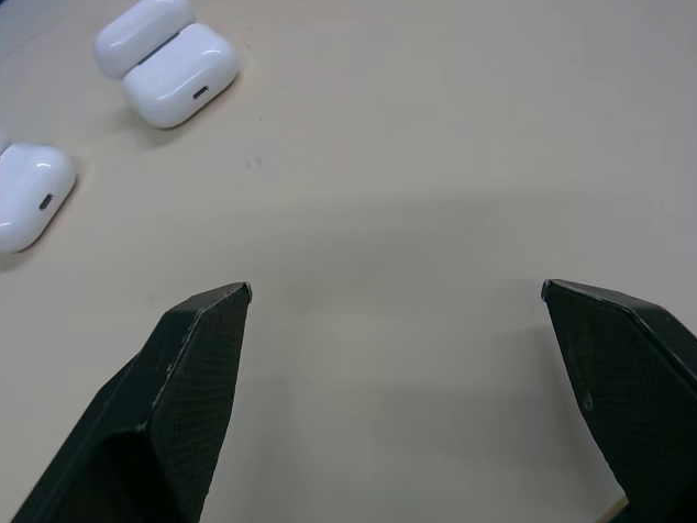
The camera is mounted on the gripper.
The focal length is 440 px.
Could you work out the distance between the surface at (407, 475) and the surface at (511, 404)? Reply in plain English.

They're about 26 mm apart.

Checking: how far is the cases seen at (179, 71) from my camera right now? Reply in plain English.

Looks like 174 mm.

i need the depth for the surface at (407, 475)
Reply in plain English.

Around 89 mm.

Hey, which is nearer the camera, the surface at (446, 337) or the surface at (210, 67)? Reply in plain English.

The surface at (446, 337) is closest.

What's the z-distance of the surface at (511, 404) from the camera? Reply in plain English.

About 90 mm.

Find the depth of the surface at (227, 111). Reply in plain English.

Estimated at 182 mm.

